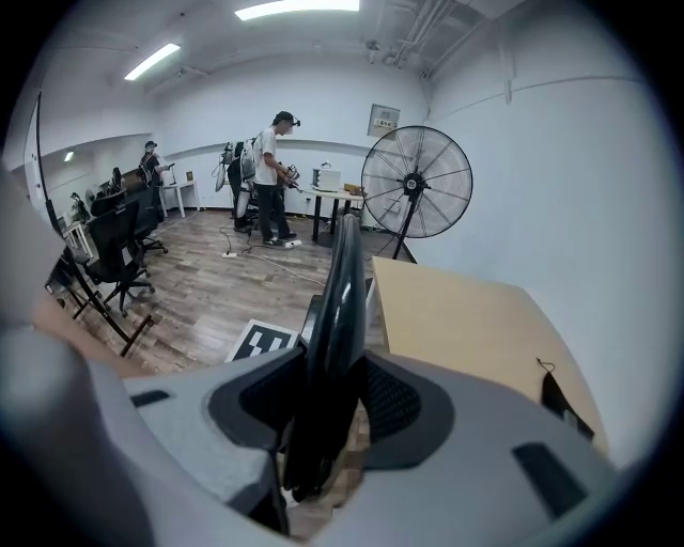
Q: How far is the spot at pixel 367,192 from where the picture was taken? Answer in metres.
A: Roughly 1.2 m.
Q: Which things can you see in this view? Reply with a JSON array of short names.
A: ["large round fan", "wooden-topped table", "black office chairs", "people", "white table", "black-and-white marker board", "ceiling lights", "glossy black object", "cables on the floor"]
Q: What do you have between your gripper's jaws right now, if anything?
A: A glossy black, curved object
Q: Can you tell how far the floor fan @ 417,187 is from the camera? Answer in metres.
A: Roughly 0.9 m.
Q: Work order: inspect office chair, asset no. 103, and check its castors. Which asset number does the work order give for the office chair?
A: The work order gives asset number 103 for the office chair.
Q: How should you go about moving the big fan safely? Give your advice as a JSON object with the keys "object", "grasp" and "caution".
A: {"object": "large fan", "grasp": "hold it by the stand rather than the wire cage", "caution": "make sure it is switched off and keep it upright so it doesn't tip"}
